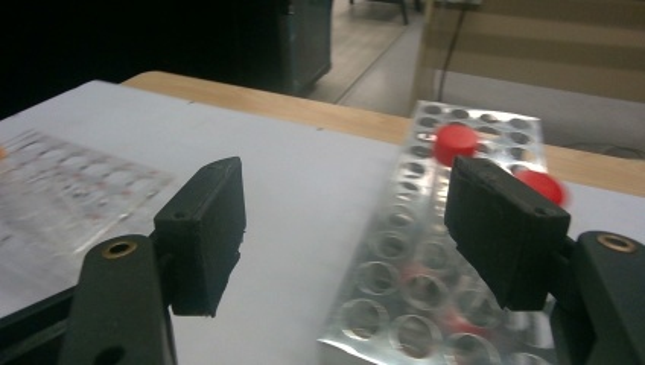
depth reading for point x=446, y=326 (metres) ... 0.147
depth of point x=600, y=168 (metres) ... 0.384
Euclidean distance point x=443, y=289 to point x=262, y=34 (metres) ... 1.440
point x=600, y=168–point x=618, y=29 distance (metres) ... 1.130
